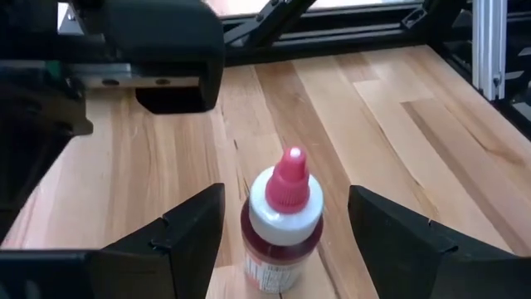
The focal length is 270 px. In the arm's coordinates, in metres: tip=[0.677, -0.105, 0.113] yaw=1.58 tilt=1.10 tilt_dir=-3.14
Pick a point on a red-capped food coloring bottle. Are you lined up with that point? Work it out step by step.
Red-capped food coloring bottle: pixel (280, 219)
Spot straight below the gripper: (292, 198)
Offset right in the image ≈ -0.005 m
Offset up in the image ≈ -0.008 m
Image right, in the arm's axes = (cos(yaw), sin(yaw)) = (cos(1.58), sin(1.58)) = (-0.009, 1.000)
Image up, in the arm's axes = (-sin(yaw), cos(yaw)) = (-1.000, -0.009)
Move = offset right × image right + offset up × image up = -0.005 × (-0.009, 1.000) + (-0.008) × (-1.000, -0.009) = (0.008, -0.005) m
Target = tip + move = (0.677, -0.105) + (0.008, -0.005) = (0.685, -0.110) m
Length of the move = √(0.008² + (-0.005)²) = 0.009 m
Lined up (within 0.02 m)? 0.009 < 0.02, so yes
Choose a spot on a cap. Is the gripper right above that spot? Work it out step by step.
Cap: pixel (286, 188)
Spot straight below the gripper: (292, 198)
Offset right in the image ≈ -0.003 m
Offset up in the image ≈ -0.003 m
Image right, in the arm's axes = (cos(yaw), sin(yaw)) = (cos(1.58), sin(1.58)) = (-0.009, 1.000)
Image up, in the arm's axes = (-sin(yaw), cos(yaw)) = (-1.000, -0.009)
Move = offset right × image right + offset up × image up = -0.003 × (-0.009, 1.000) + (-0.003) × (-1.000, -0.009) = (0.003, -0.003) m
Target = tip + move = (0.677, -0.105) + (0.003, -0.003) = (0.680, -0.108) m
Length of the move = √(0.003² + (-0.003)²) = 0.004 m
Lined up (within 0.02 m)? 0.004 < 0.02, so yes
